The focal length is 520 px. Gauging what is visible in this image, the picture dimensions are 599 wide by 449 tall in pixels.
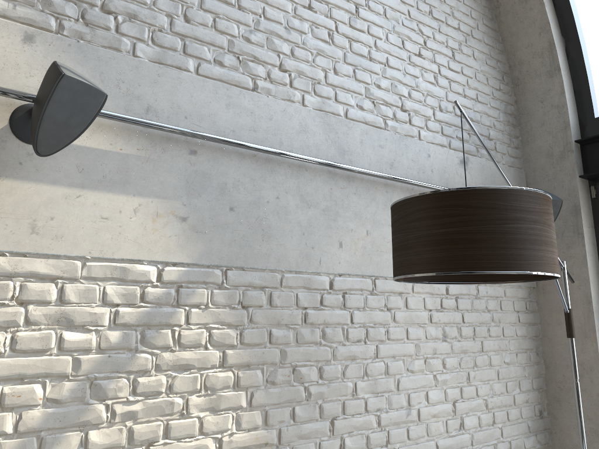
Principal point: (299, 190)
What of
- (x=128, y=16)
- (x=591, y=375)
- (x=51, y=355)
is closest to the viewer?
(x=51, y=355)

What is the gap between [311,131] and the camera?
247 centimetres

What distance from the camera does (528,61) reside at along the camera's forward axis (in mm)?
3573

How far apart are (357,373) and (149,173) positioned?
1.29 metres

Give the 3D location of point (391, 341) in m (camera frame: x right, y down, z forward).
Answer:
(0.45, 0.74, 2.53)

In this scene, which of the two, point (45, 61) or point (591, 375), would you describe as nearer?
point (45, 61)

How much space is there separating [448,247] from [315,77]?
49.1 inches

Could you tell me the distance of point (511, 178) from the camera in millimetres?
3424

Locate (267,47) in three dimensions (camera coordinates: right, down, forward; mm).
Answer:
(-152, -672, 2416)

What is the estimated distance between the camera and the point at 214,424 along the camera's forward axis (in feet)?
6.29

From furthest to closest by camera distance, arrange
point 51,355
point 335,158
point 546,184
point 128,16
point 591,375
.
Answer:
point 546,184
point 591,375
point 335,158
point 128,16
point 51,355

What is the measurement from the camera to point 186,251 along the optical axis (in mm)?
1981

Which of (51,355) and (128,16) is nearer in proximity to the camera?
(51,355)

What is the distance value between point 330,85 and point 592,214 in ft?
6.39

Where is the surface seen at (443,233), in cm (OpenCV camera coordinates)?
(45, 14, 164)

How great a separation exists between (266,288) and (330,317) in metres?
0.36

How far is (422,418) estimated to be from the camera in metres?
2.54

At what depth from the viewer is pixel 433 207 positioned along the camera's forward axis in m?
1.68

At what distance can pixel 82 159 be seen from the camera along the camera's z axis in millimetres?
1816

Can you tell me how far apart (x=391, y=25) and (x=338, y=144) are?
90 cm

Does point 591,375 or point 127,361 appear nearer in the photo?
point 127,361

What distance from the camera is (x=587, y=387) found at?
9.92 ft

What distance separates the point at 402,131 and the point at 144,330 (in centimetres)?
173
